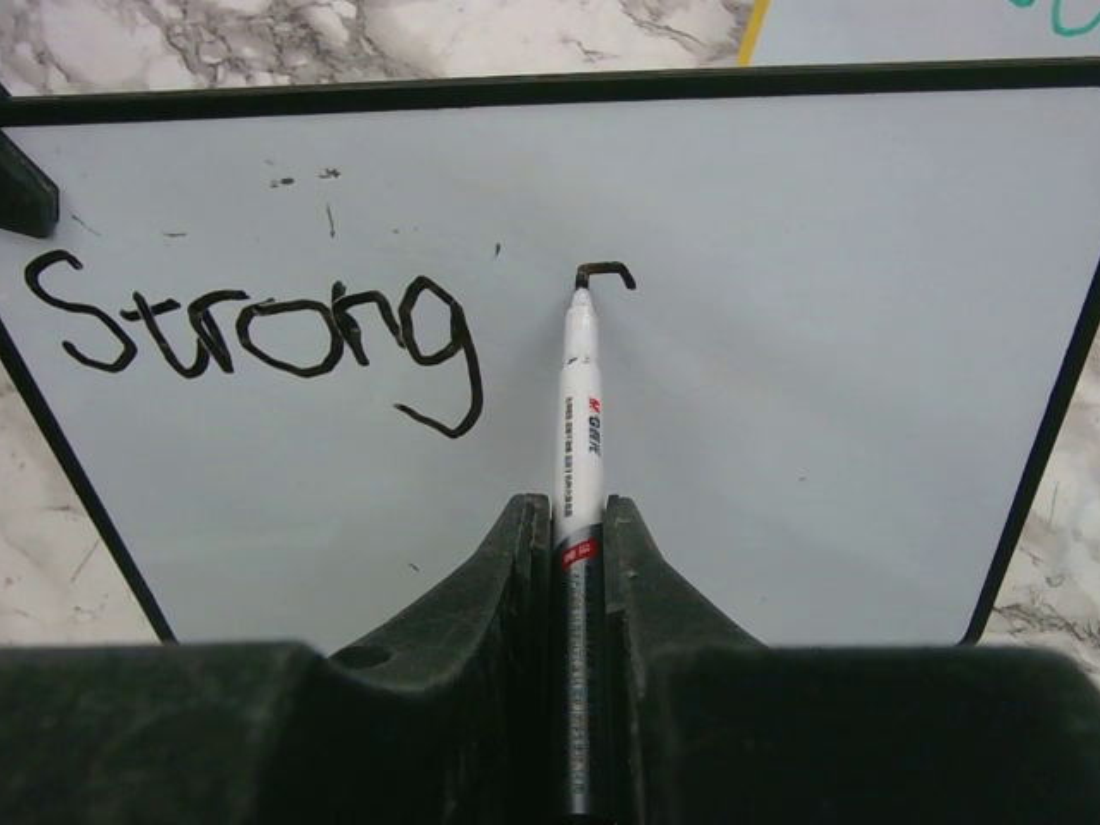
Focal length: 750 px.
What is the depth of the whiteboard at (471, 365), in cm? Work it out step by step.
Actual size ≈ 30.1 cm
Edges: (14, 377), (1085, 350)
Size in the image = √((1085 − 14)² + (377 − 350)²) = 1071 px
Depth = focal length × actual size / size in the image = 750 × 30.1 / 1071 = 21.1 cm
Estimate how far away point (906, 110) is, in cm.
17.0
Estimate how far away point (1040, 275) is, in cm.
19.2
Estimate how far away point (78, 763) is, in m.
0.032
